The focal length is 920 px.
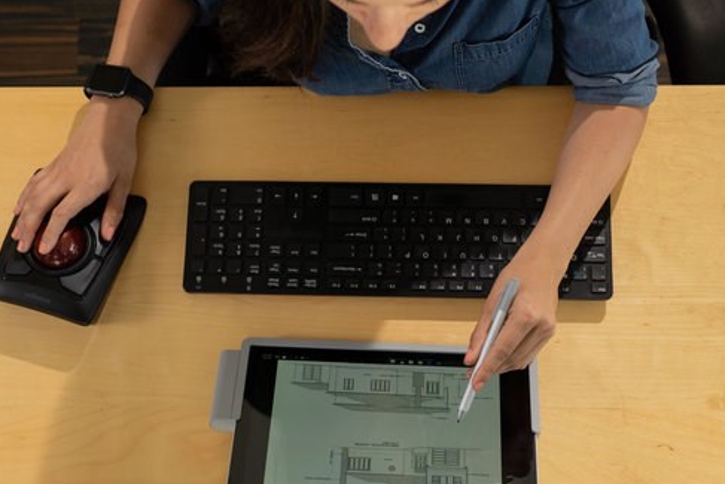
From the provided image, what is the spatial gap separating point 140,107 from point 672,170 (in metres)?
0.61

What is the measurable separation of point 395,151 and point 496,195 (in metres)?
0.13

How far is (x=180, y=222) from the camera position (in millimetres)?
1065

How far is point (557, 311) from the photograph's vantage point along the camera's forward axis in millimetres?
994

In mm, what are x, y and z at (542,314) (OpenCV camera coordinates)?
(179, 73, 906)

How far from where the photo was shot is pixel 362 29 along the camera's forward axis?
0.90m

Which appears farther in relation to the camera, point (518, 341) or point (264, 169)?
point (264, 169)

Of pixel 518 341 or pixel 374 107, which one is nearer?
pixel 518 341

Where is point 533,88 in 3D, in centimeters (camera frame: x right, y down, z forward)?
(20, -18, 106)

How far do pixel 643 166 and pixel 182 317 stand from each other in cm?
55

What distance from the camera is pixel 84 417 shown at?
1.02 metres

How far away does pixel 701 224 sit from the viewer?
101 centimetres

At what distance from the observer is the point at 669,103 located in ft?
3.44

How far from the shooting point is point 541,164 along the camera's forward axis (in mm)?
1046

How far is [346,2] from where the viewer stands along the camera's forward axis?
0.77 metres

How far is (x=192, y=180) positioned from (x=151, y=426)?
280mm

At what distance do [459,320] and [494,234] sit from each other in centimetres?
10

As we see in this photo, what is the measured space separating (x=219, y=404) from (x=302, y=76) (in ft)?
1.18

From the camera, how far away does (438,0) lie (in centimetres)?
78

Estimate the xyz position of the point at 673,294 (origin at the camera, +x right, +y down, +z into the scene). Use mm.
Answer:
(342, 57, 997)
